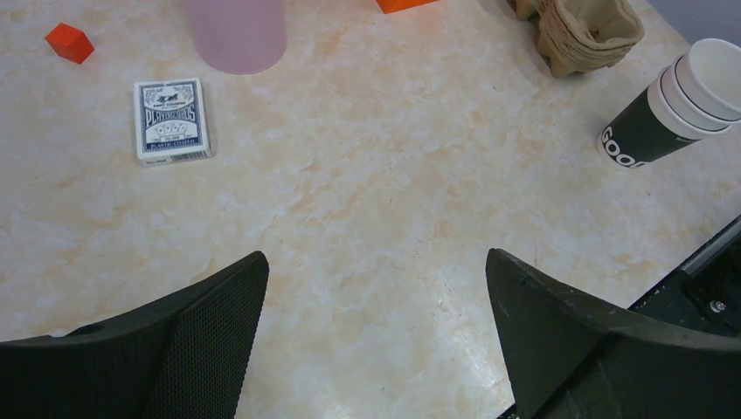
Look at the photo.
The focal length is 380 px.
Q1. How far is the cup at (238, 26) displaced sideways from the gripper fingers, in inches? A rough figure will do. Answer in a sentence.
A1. The TCP must translate sideways to align with the cup at (238, 26), by 6 in to the left.

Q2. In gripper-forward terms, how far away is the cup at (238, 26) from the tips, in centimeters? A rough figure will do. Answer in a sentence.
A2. Along where the gripper points, the separation between its tips and the cup at (238, 26) is 30 cm.

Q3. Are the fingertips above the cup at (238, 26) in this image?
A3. No.

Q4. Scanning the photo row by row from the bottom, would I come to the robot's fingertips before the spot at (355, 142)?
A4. Yes.

